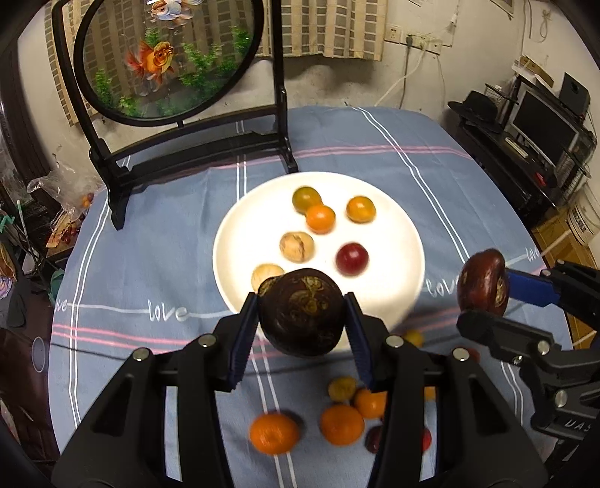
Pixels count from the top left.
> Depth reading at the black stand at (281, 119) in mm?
~350 millimeters.
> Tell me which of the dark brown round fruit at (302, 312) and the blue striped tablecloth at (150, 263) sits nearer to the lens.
The dark brown round fruit.
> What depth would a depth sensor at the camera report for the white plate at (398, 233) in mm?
~292 millimeters.
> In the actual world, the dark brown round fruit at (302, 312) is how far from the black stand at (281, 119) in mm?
~342 millimeters.
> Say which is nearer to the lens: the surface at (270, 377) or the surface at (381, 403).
The surface at (381, 403).
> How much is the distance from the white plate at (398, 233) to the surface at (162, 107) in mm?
~402 millimeters.
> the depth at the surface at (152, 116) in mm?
~277 millimeters.
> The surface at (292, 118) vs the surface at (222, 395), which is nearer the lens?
The surface at (222, 395).
